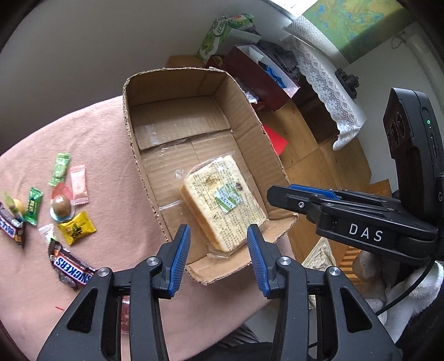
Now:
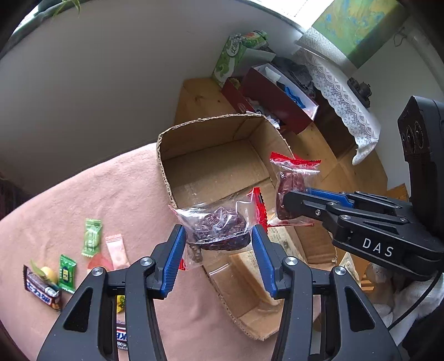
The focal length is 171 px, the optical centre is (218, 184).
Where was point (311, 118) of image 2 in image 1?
[290, 97]
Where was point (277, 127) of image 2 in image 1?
[255, 102]
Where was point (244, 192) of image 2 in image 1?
[202, 137]
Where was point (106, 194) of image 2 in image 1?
[79, 132]
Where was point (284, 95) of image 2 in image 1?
[265, 74]
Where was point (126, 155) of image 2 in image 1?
[102, 102]
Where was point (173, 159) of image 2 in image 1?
[141, 105]
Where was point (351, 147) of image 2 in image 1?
[334, 136]
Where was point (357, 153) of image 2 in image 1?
[338, 139]
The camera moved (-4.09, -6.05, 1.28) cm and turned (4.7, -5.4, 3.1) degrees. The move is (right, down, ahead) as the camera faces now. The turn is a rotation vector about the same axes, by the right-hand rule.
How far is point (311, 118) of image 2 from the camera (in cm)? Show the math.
Same point in image 1: (290, 97)
Lens distortion: too large to triangulate
Depth ≈ 54.0 cm
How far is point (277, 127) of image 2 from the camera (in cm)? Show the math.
Same point in image 1: (255, 102)
Lens distortion: too large to triangulate
Depth ≈ 57.7 cm
